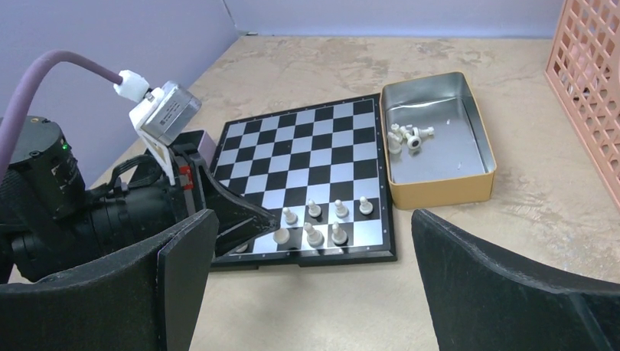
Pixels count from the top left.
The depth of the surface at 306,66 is 678 millimeters.
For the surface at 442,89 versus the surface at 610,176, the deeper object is the surface at 442,89.
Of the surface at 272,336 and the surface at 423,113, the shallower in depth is the surface at 272,336.
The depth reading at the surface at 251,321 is 372 millimeters.
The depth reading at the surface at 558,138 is 402 millimeters.
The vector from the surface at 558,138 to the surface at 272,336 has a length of 414 millimeters.
